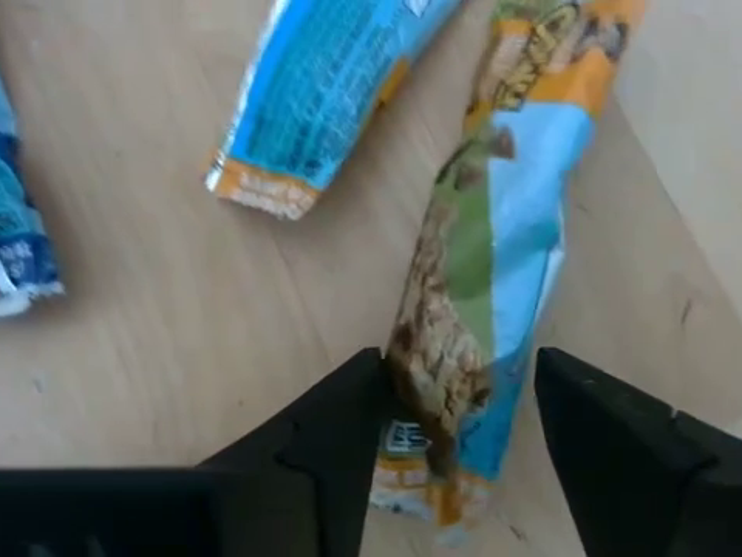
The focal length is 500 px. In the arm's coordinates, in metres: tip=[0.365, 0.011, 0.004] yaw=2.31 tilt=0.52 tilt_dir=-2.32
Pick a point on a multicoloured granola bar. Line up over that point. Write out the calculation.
Multicoloured granola bar: at (495, 246)
Going straight down, the gripper lands at: (461, 367)
Offset right in the picture ≈ 0.005 m
Offset up in the picture ≈ 0.021 m
Picture right, in the arm's axes = (cos(yaw), sin(yaw)) = (cos(2.31), sin(2.31)) = (-0.674, 0.739)
Picture up, in the arm's axes = (-sin(yaw), cos(yaw)) = (-0.739, -0.674)
Move = offset right * picture right + offset up * picture up = 0.005 * (-0.674, 0.739) + 0.021 * (-0.739, -0.674) = (-0.019, -0.010) m
Target = tip + move = (0.365, 0.011) + (-0.019, -0.010) = (0.346, 0.001) m
Length of the move = sqrt((-0.019)^2 + (-0.010)^2) = 0.021 m
Lined up to begin with (within 0.02 m)? 0.021 >= 0.02, so no
